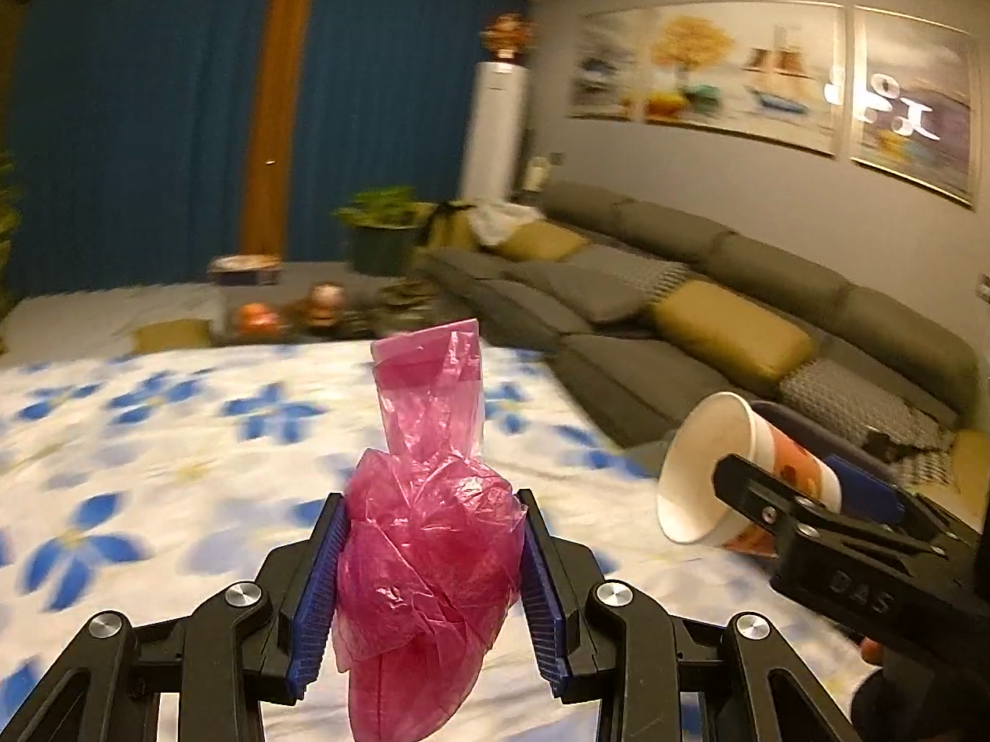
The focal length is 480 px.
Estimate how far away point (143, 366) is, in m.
0.465
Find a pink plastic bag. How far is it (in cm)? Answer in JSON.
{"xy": [431, 555], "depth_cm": 9.3}
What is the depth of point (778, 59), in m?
1.342
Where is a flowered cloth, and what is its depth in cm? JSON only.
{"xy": [35, 499], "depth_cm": 26.0}
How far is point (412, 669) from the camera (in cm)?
8.8
